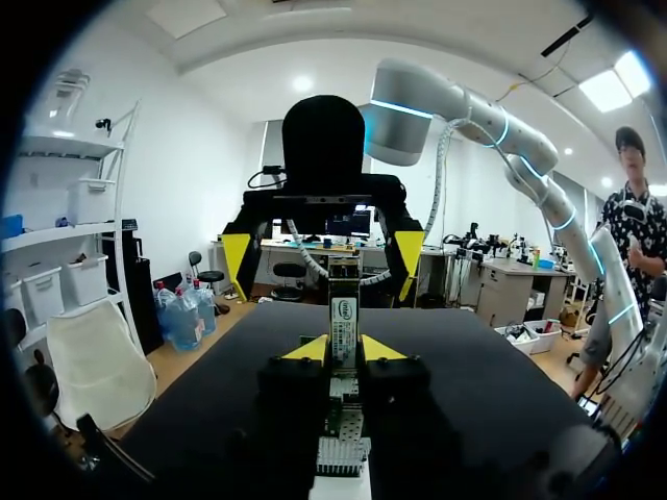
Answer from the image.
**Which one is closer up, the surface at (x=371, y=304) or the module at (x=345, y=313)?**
the module at (x=345, y=313)

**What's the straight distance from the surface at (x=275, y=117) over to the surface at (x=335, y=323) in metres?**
approximately 3.54 metres

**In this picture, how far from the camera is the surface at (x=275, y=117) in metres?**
approximately 2.74 metres

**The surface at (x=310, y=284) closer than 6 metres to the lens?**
yes

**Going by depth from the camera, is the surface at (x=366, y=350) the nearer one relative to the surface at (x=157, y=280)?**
yes

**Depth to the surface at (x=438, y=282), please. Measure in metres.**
approximately 2.69 metres

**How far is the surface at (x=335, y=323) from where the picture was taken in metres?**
approximately 0.10 metres

